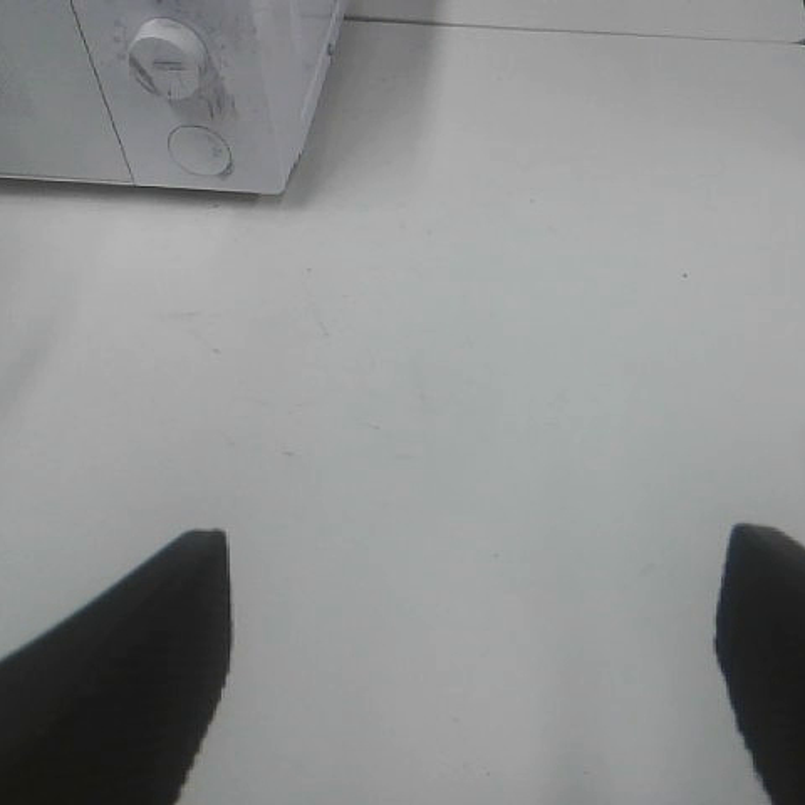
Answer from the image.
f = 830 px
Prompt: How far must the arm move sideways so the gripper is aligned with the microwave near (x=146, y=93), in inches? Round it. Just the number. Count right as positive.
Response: -7

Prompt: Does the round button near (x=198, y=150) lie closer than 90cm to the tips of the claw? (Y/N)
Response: Y

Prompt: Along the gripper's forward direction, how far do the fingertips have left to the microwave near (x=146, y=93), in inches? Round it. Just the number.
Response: 16

